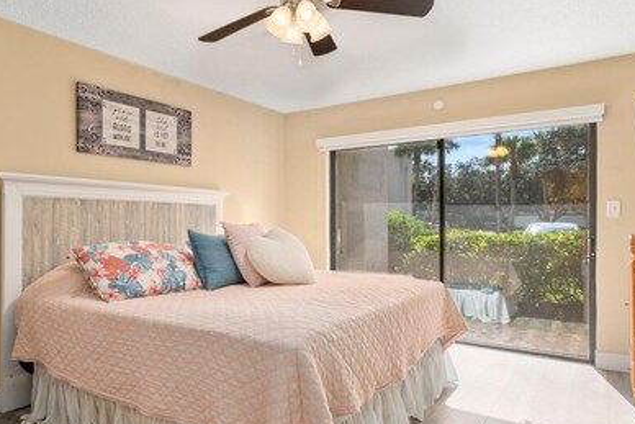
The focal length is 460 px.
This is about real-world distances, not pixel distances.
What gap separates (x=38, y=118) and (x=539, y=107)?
3739mm

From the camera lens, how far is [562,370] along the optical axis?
3558 mm

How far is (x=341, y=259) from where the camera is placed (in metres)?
5.01

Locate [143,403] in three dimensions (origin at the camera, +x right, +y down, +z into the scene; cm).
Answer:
(-76, 83, 192)

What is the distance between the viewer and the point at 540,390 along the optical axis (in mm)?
3135

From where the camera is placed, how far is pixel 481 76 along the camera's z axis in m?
4.01

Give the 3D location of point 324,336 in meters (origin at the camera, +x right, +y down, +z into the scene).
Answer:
(0.02, 0.48, 1.78)

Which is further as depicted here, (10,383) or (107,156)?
(107,156)

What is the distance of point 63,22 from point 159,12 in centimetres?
64

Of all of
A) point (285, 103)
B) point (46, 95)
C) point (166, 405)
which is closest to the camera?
point (166, 405)

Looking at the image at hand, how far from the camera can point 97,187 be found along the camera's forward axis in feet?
9.91

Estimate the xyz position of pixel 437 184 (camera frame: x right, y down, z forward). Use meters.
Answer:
(1.10, -0.26, 4.38)

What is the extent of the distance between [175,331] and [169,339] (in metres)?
0.05

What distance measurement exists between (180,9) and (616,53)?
10.2 ft

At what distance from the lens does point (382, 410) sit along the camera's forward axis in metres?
2.28

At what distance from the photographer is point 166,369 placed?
187cm

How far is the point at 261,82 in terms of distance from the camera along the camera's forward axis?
4.03m

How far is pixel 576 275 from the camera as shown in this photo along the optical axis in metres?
3.86

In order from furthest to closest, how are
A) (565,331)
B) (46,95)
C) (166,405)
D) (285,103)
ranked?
(285,103) → (565,331) → (46,95) → (166,405)

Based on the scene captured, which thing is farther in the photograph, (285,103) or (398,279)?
(285,103)

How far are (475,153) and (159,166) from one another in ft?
9.00

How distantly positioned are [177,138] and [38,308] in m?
1.81
